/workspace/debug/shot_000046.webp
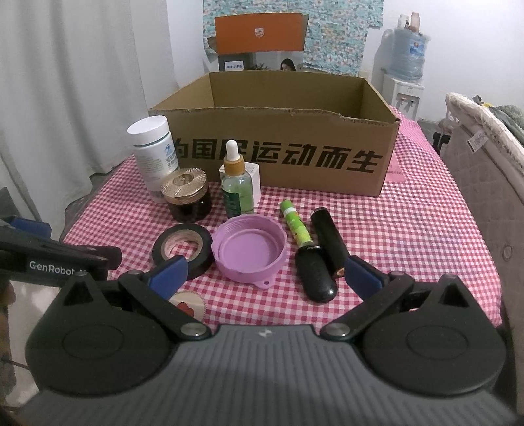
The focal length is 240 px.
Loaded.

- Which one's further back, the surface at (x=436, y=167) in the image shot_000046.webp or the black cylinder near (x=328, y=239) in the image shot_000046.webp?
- the surface at (x=436, y=167) in the image shot_000046.webp
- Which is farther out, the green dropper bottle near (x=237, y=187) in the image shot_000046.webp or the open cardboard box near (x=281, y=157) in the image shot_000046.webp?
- the open cardboard box
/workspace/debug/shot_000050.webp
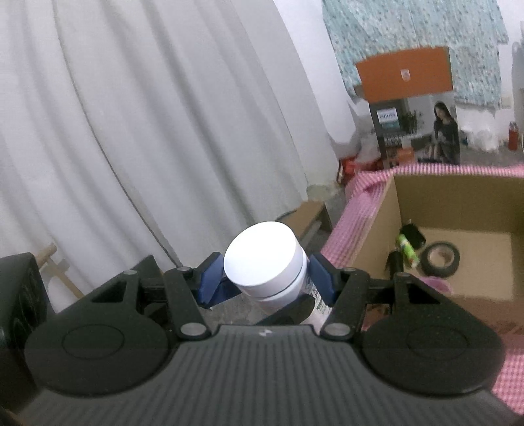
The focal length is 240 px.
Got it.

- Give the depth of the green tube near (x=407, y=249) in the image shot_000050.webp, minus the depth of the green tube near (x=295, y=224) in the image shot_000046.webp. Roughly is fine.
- 4 inches
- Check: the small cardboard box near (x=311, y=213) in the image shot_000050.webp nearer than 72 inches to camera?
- yep
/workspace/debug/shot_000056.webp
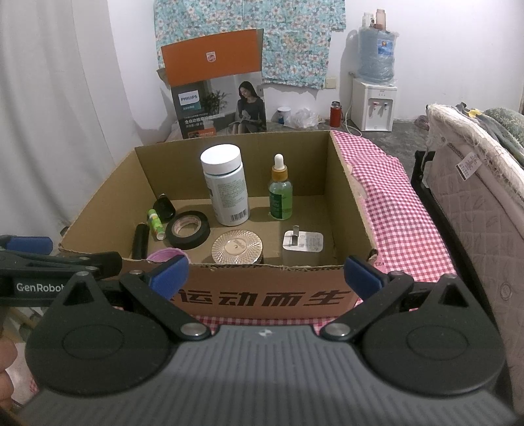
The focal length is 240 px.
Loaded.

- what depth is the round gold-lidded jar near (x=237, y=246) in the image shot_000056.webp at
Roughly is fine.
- roughly 11 inches
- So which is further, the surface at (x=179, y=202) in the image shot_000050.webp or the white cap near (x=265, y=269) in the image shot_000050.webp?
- the surface at (x=179, y=202) in the image shot_000050.webp
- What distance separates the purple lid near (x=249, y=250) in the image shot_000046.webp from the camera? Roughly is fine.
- roughly 10 inches
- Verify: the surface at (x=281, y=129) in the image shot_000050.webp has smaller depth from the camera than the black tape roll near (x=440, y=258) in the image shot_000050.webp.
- nope
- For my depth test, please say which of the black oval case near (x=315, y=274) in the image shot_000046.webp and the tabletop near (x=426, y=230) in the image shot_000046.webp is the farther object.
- the tabletop
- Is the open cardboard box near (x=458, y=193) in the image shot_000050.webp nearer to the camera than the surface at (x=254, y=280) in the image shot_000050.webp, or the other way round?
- the surface at (x=254, y=280) in the image shot_000050.webp
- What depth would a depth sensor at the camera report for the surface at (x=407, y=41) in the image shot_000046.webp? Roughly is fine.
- roughly 49 inches
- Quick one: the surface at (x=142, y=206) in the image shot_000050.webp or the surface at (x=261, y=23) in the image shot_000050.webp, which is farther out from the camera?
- the surface at (x=261, y=23) in the image shot_000050.webp
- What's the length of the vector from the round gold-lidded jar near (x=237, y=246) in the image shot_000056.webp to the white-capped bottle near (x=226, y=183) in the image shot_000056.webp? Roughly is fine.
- roughly 3 inches
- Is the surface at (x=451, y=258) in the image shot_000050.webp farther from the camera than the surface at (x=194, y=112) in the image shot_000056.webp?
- nope
